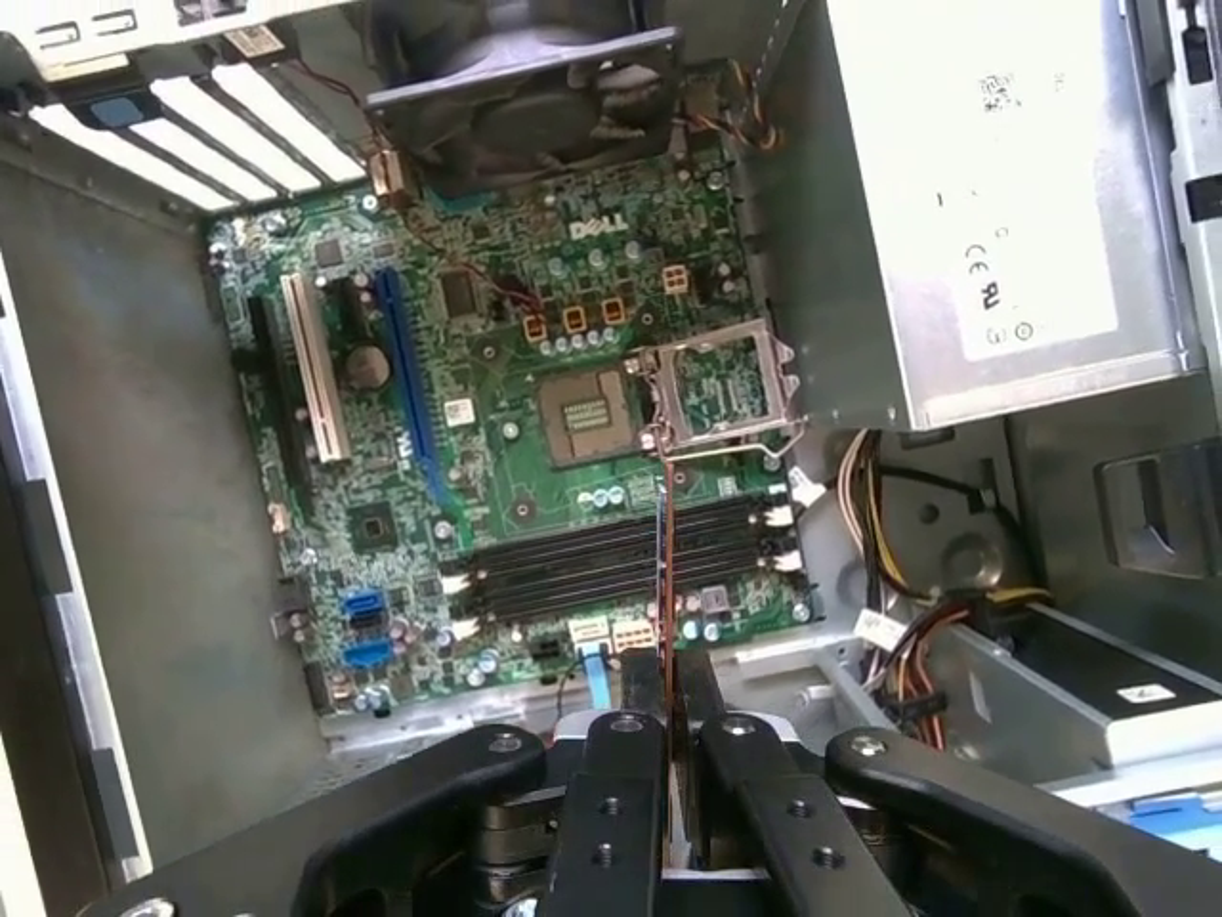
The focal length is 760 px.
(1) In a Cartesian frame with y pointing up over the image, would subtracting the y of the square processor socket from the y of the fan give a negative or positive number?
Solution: Positive.
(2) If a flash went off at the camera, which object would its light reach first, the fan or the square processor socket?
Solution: The fan.
